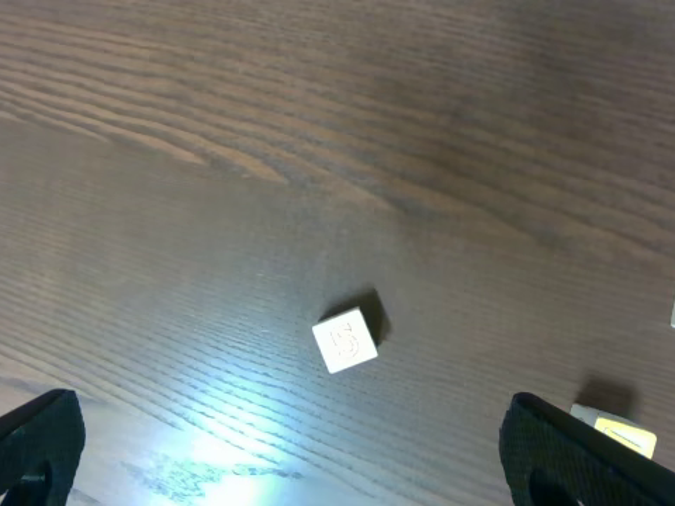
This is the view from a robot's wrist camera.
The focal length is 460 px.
The gap from the gripper tips to the block at x=345, y=339 is around 18.0 centimetres.
